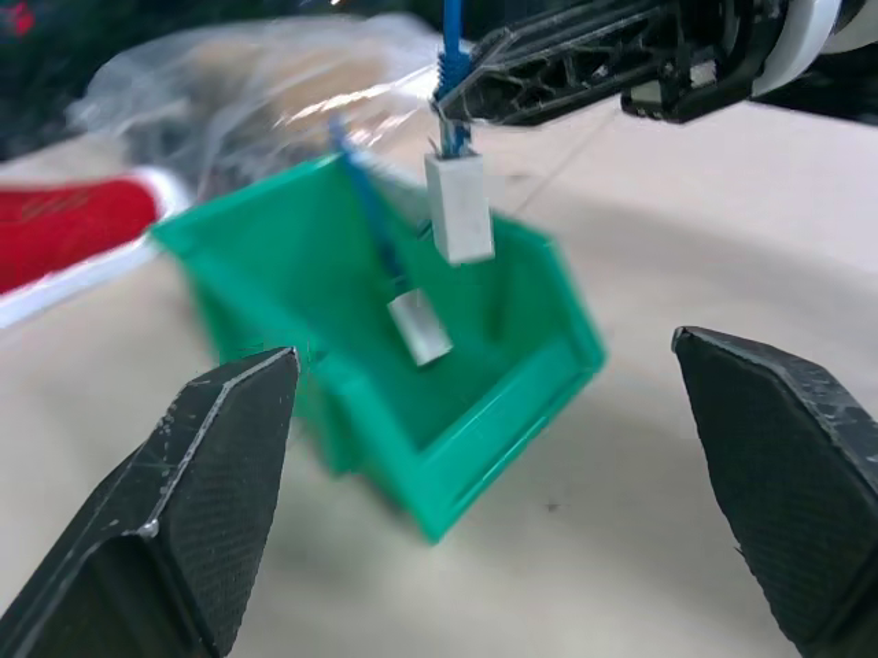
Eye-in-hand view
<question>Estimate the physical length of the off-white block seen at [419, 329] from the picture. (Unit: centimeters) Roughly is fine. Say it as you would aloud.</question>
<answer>four centimetres</answer>
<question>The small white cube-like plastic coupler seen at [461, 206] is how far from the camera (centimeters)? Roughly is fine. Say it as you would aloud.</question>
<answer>eighteen centimetres</answer>
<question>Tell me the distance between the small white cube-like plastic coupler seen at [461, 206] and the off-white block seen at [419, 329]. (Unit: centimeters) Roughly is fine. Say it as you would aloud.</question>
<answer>ten centimetres</answer>
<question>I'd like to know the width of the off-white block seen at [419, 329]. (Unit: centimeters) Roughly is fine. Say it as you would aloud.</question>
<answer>two centimetres</answer>
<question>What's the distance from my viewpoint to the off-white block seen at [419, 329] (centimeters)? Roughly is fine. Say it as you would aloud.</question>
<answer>twenty-seven centimetres</answer>
